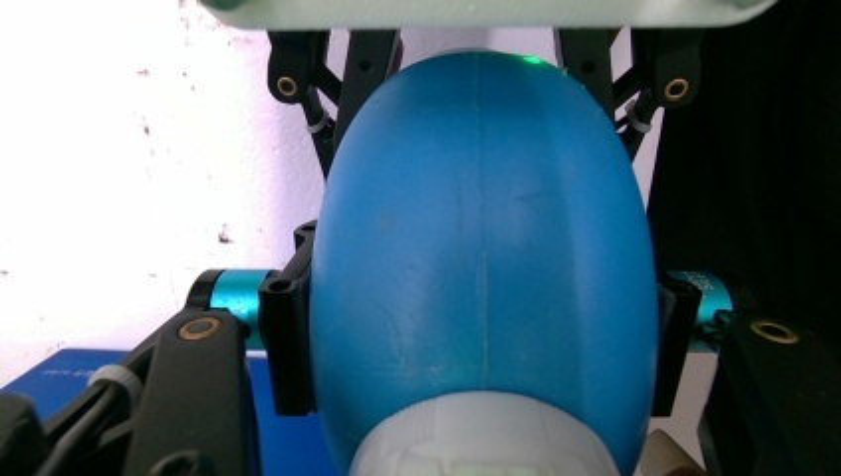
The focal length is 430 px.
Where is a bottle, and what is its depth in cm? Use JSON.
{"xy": [486, 258], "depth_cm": 6.5}
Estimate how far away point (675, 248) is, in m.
0.337
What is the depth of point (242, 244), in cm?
27.2
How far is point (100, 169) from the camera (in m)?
0.259
